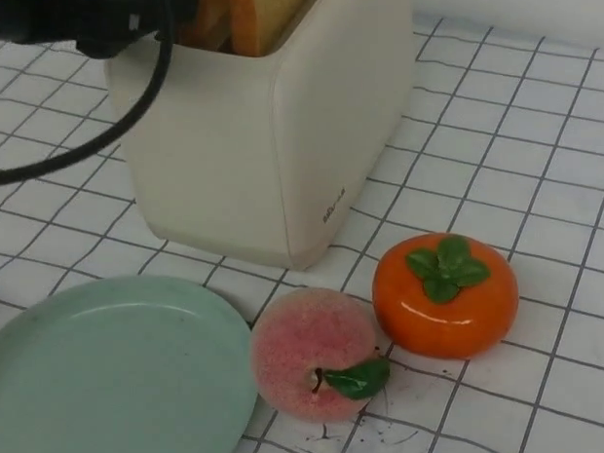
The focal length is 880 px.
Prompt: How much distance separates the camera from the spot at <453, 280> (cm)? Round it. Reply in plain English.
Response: The range from the camera to the spot at <453, 280> is 52 cm.

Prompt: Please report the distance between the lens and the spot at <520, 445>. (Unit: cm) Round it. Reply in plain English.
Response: The range from the camera to the spot at <520, 445> is 50 cm.

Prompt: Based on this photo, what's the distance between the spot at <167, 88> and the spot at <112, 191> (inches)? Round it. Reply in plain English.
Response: The estimated distance from the spot at <112, 191> to the spot at <167, 88> is 7 in.

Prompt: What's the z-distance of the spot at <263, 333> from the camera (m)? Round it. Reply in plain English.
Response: Looking through the camera, the spot at <263, 333> is about 0.49 m away.

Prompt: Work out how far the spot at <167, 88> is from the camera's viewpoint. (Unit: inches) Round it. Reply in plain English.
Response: The distance from the camera to the spot at <167, 88> is 20 in.

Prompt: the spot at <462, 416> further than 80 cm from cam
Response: No.

